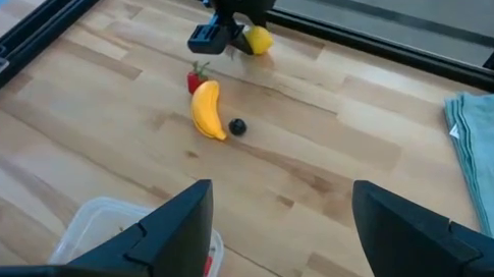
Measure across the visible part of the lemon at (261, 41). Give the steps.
Real size: about 4.2 cm
Edge pixels: (253, 26), (266, 51)
Size in the image = sqrt((266 - 253)^2 + (51 - 26)^2) = 28 px
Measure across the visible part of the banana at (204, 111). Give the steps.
Real size: about 3.5 cm
Edge pixels: (191, 114), (216, 110)
Size in the image = sqrt((216 - 191)^2 + (114 - 110)^2) = 25 px
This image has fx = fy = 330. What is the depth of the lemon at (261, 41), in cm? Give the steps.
Depth = focal length * real size / size in the image = 330 * 4.2 / 28 = 49.5 cm
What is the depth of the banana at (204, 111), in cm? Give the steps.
Depth = focal length * real size / size in the image = 330 * 3.5 / 25 = 46.2 cm
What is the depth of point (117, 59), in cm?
56.4
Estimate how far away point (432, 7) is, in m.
1.821
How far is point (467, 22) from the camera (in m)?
1.744
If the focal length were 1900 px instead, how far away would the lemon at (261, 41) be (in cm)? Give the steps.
Depth = focal length * real size / size in the image = 1900 * 4.2 / 28 = 285.0 cm
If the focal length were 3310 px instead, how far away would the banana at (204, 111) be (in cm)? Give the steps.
Depth = focal length * real size / size in the image = 3310 * 3.5 / 25 = 463.4 cm
